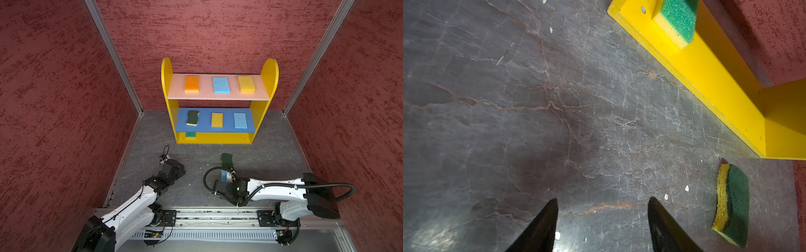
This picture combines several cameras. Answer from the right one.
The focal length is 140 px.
Q1. Is the green sponge at pixel (x=677, y=19) less than 60 centimetres from the gripper's fingertips? Return a boolean.
A1. true

